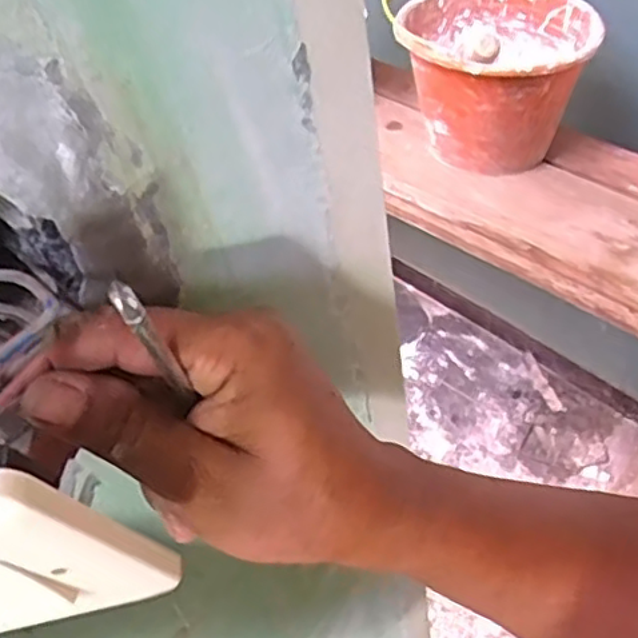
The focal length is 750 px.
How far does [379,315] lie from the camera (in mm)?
386

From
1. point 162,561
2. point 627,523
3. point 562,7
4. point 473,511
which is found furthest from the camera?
point 562,7

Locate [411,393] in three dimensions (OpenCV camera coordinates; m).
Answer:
(0.251, 0.201, 1.967)

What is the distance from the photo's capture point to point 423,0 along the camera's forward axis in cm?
116.2

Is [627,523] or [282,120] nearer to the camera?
[282,120]

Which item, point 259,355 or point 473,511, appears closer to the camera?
point 259,355

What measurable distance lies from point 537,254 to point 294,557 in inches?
33.26

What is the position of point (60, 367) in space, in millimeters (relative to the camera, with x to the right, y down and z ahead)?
(-80, 16, 241)

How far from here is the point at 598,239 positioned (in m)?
1.015

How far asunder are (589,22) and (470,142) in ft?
0.769

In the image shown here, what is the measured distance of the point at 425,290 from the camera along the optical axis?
2.165 meters

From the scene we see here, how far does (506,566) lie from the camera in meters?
0.302

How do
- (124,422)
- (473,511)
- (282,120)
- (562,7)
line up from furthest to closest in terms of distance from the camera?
(562,7) > (473,511) > (282,120) > (124,422)

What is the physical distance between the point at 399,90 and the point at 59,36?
1245 millimetres

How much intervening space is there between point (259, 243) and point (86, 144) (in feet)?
0.279

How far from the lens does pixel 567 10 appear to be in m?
1.110

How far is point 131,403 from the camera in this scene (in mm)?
251

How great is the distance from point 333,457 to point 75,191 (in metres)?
0.118

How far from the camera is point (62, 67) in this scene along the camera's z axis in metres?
0.218

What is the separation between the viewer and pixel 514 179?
1.124 metres

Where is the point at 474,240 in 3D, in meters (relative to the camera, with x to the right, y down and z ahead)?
(0.230, -0.112, 1.093)

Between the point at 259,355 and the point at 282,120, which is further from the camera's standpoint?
the point at 282,120

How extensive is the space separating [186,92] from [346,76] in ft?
0.230
